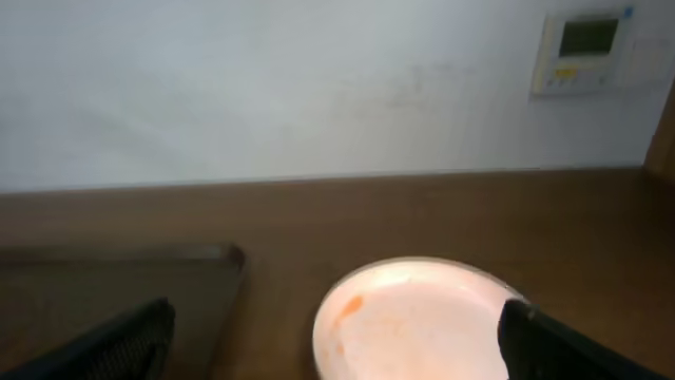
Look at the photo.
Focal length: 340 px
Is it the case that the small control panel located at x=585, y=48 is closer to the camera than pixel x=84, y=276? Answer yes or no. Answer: no
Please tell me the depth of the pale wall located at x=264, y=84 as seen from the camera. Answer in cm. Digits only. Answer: 57.0
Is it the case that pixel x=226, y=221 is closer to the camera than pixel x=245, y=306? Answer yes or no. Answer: no
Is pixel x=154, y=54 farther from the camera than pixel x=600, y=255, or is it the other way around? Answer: pixel x=154, y=54
